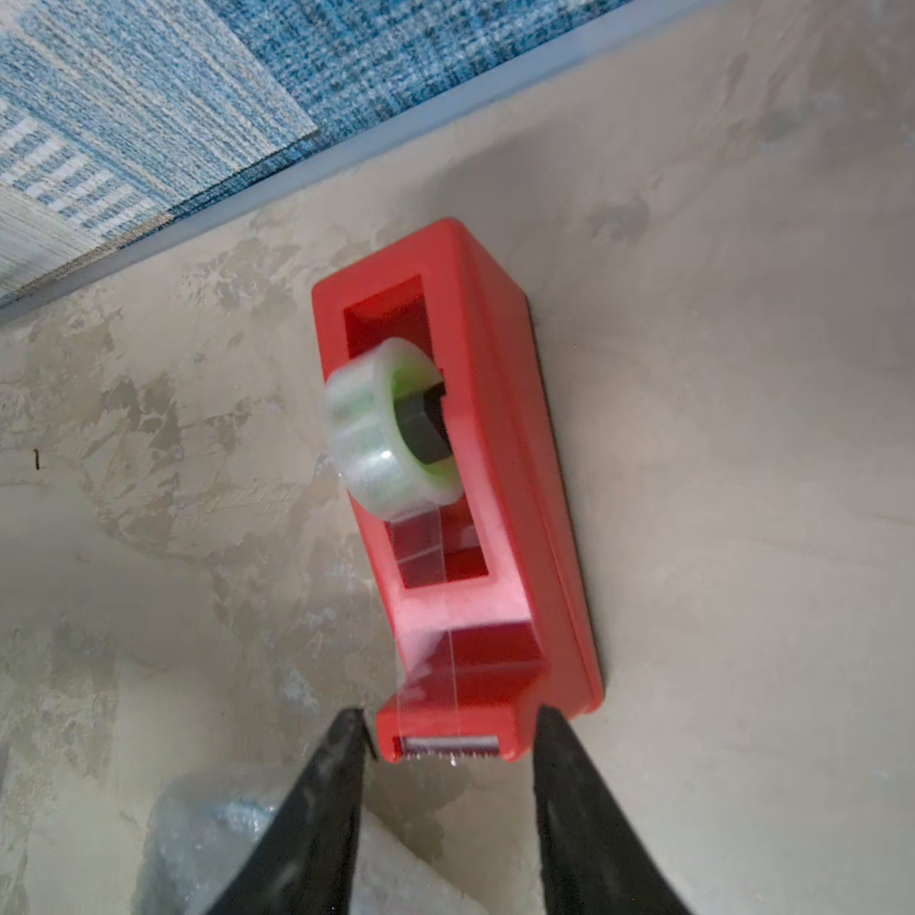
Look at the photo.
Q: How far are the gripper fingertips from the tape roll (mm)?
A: roughly 76 mm
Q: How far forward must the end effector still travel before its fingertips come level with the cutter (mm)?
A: roughly 29 mm
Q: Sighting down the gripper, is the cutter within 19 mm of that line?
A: nope
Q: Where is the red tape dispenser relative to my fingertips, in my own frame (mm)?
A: 5 mm to the right, 11 mm up, 67 mm forward
